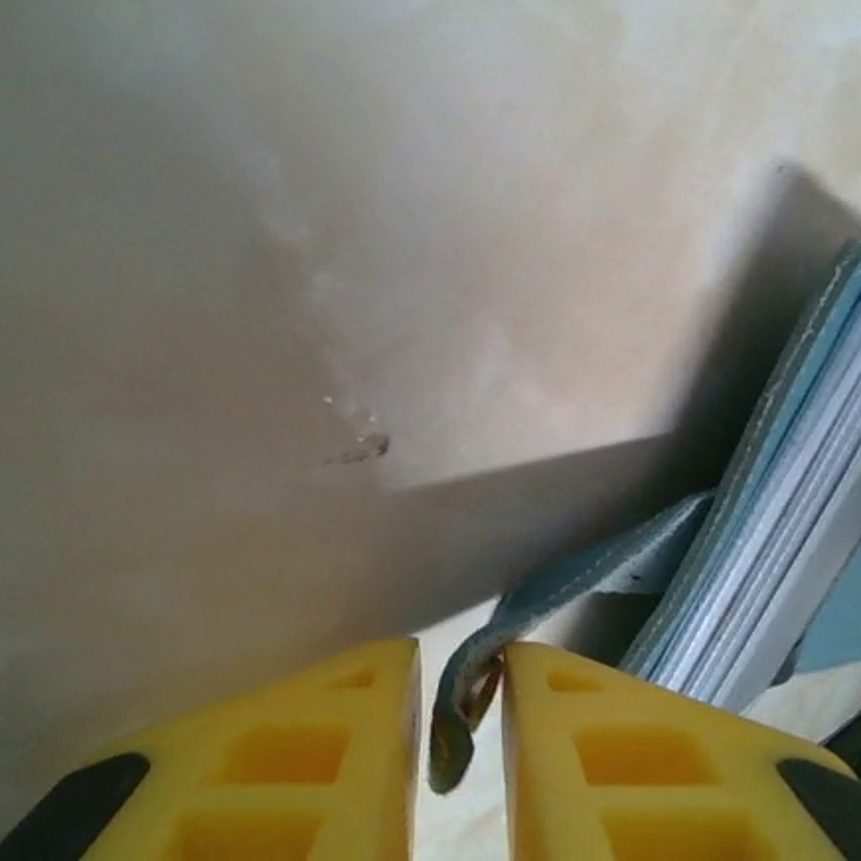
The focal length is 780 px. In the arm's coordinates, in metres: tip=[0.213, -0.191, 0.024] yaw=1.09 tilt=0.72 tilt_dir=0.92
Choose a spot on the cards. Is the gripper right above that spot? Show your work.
Cards: pixel (806, 488)
Spot straight below the gripper: (455, 668)
Offset right in the image ≈ 0.071 m
Offset up in the image ≈ -0.005 m (measured parallel to the ground, though from here the point appears above the landing spot)
Image right, in the arm's axes = (cos(yaw), sin(yaw)) = (cos(1.09), sin(1.09)) = (0.462, 0.887)
Image up, in the arm's axes = (-sin(yaw), cos(yaw)) = (-0.887, 0.462)
Move = offset right · image right + offset up · image up = 0.071 · (0.462, 0.887) + (-0.005) · (-0.887, 0.462) = (0.037, 0.061) m
Goal = tip + move = (0.213, -0.191) + (0.037, 0.061) = (0.250, -0.130) m
Length of the move = √(0.037² + 0.061²) = 0.071 m
Lined up (within 0.02 m)? 0.071 ≥ 0.02, so no
